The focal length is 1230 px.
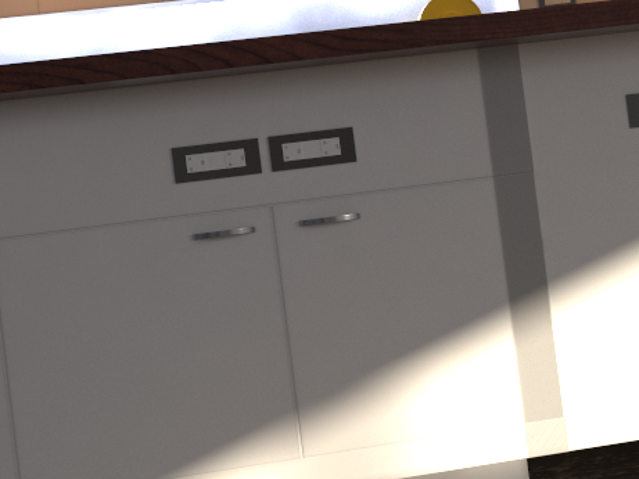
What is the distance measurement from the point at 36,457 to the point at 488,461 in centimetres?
85

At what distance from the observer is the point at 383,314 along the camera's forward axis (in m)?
2.36

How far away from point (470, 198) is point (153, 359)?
67cm

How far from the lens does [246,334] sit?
234cm

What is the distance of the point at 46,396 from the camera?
2.31 m

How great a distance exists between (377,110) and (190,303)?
511 millimetres

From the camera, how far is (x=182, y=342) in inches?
91.7

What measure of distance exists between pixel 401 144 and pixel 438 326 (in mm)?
357

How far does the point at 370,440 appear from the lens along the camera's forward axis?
236cm

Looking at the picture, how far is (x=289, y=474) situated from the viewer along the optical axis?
7.72ft

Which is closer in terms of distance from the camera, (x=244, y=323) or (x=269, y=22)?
(x=244, y=323)

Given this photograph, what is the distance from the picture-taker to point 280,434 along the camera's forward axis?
7.70 feet

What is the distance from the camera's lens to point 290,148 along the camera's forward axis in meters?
2.33

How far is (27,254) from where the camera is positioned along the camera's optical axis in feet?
7.56

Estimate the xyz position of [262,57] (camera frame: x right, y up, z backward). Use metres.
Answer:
(-0.10, 0.33, -2.21)

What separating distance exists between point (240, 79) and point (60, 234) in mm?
441

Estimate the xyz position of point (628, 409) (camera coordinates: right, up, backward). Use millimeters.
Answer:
(609, -334, -2402)

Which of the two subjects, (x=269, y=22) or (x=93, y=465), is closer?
(x=93, y=465)

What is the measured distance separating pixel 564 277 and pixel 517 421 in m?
0.29

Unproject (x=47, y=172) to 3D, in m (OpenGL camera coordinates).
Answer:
(-0.50, 0.13, -2.30)
